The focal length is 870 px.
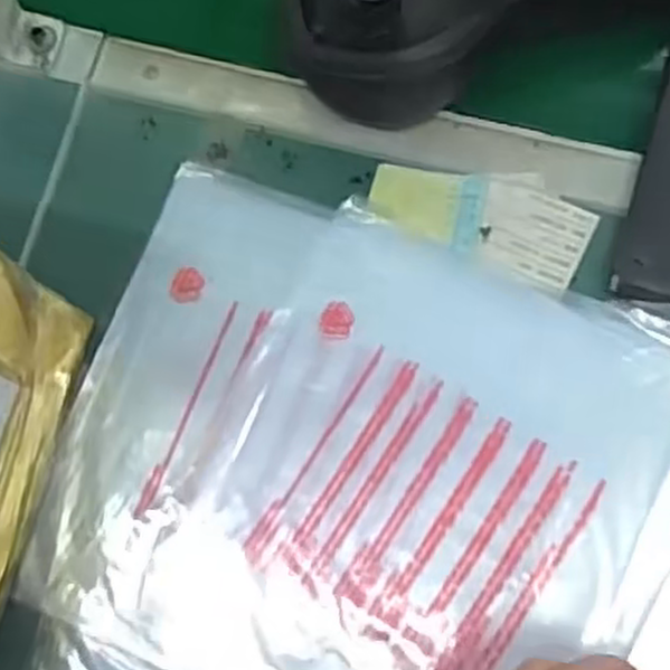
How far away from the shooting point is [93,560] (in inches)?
21.96

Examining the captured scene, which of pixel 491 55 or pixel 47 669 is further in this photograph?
pixel 491 55

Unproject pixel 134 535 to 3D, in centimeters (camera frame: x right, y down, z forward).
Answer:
(-13.0, 13.1, 55.6)

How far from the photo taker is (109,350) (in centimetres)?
59.6

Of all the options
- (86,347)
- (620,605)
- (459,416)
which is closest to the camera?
(620,605)

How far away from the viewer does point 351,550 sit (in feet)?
1.73

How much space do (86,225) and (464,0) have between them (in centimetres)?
29.1

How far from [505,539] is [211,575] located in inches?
7.32

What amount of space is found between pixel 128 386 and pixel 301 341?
0.398 ft

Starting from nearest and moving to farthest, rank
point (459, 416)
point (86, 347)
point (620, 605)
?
point (620, 605) < point (459, 416) < point (86, 347)

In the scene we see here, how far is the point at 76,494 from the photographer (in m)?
0.57

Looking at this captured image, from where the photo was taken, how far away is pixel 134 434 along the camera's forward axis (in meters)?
0.58

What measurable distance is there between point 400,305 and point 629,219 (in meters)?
0.15

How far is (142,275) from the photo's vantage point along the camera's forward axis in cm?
60.3

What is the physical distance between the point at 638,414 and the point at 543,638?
14.7cm

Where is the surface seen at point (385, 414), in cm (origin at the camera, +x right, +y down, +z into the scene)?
(3.2, 5.2, 54.7)

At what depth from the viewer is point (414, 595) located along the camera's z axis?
0.51 m

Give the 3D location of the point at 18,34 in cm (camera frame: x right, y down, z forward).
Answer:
(-22.2, -20.8, 65.5)

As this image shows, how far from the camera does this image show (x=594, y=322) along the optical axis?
21.31 inches

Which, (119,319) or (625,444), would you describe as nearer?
(625,444)

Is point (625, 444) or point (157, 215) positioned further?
point (157, 215)

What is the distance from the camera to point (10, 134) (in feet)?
2.38

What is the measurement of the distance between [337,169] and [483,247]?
4.46 inches
